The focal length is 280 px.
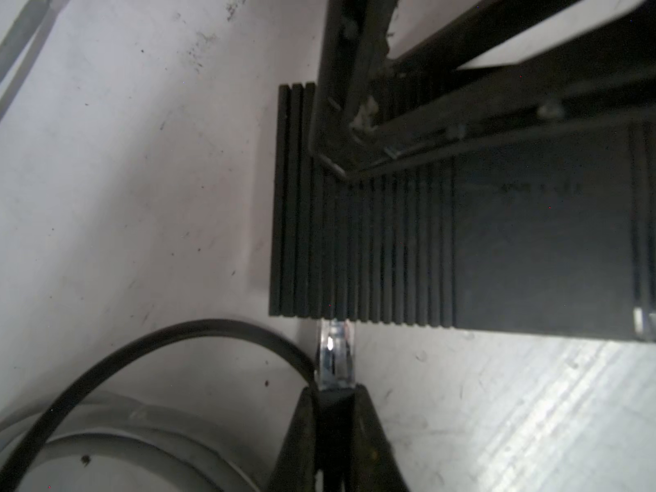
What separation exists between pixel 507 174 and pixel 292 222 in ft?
0.19

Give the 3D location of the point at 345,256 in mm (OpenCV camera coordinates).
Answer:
(5, 3, 77)

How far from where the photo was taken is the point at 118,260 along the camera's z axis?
0.13 m

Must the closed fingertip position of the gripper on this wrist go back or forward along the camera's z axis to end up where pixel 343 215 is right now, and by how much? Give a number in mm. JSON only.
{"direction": "back", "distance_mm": 18}

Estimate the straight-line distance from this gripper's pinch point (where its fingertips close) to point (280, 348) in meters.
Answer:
0.03

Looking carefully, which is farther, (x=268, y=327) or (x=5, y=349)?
(x=5, y=349)

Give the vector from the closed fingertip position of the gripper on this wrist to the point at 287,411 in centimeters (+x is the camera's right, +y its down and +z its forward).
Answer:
(-1.6, 0.9, 1.0)

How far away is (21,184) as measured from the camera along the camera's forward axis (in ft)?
0.47

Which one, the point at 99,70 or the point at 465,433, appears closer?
the point at 465,433

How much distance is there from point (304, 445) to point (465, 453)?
0.06 meters

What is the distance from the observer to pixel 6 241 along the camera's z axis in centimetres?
14.3

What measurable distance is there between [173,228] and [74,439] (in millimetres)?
79

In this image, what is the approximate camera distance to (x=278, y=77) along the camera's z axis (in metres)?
0.11

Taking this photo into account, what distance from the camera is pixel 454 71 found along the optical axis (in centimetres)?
8.1

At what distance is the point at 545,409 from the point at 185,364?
13.0 centimetres

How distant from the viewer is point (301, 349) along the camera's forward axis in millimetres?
105

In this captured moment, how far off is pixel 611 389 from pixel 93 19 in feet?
0.86

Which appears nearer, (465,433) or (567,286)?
(567,286)

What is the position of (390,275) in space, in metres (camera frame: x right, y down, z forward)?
(0.017, 0.007, 0.074)

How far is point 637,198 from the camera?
0.214ft

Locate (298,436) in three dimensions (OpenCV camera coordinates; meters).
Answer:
(-0.007, 0.046, 0.072)

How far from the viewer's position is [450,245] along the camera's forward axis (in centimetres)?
7.3

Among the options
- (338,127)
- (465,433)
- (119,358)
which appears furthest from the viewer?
(119,358)

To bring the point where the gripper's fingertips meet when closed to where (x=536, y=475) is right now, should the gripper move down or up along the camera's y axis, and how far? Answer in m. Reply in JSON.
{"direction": "down", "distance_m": 0.018}

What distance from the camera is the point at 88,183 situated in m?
0.13

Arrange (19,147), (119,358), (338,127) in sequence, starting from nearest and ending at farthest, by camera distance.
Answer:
1. (338,127)
2. (119,358)
3. (19,147)

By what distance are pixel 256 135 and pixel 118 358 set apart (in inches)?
4.18
